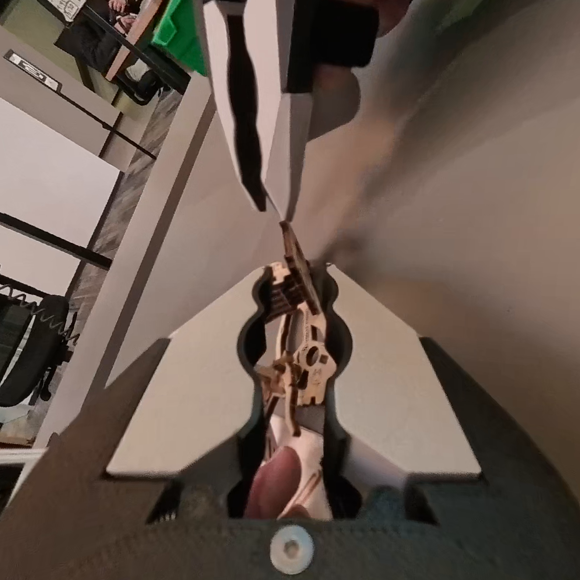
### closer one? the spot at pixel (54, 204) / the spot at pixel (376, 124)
The spot at pixel (376, 124)

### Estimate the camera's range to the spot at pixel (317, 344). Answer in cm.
17 cm

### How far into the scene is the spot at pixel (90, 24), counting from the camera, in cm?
260 cm

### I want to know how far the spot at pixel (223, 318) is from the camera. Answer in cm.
10 cm

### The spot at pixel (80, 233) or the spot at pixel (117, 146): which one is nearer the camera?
The spot at pixel (80, 233)

